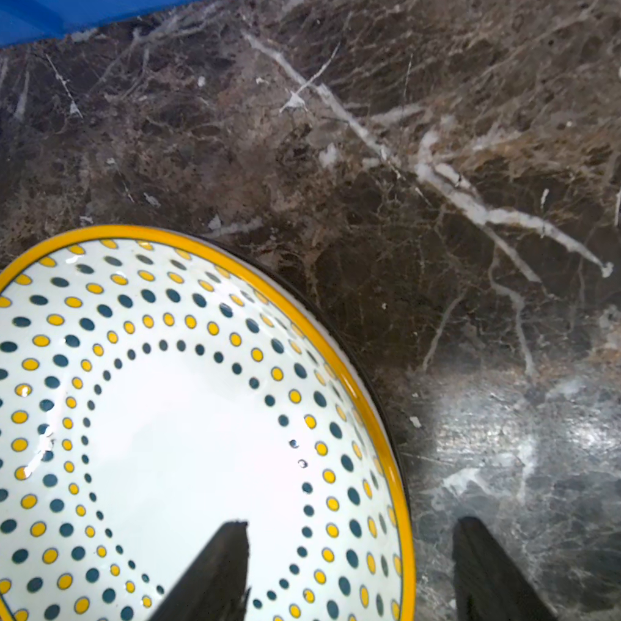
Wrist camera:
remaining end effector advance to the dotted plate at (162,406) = 0.09 m
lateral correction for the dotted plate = left
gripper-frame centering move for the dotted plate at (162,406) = 0.09 m to the left, then 0.04 m down
